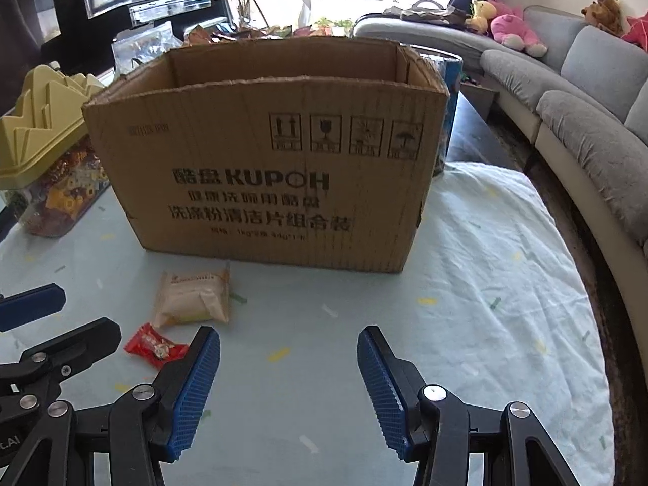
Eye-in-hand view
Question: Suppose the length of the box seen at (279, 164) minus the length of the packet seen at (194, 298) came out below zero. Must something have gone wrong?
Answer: Yes

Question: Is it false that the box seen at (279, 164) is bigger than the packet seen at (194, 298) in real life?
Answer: No

